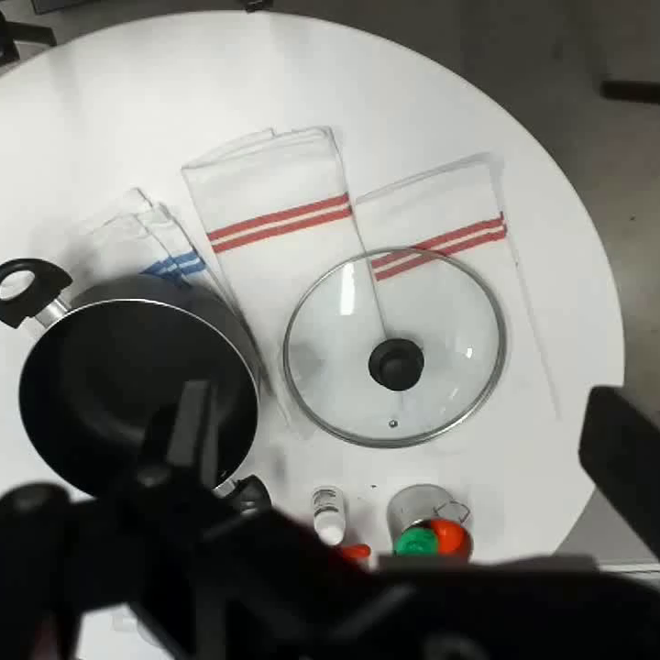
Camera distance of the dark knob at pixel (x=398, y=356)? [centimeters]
71.8
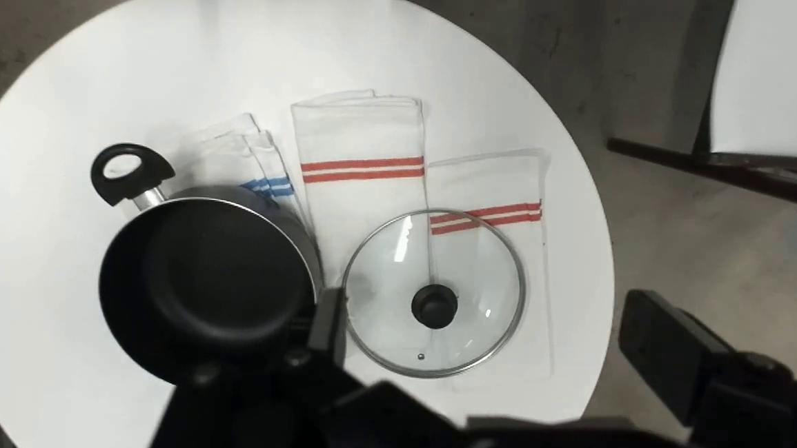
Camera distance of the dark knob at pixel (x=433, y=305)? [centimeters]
64.1
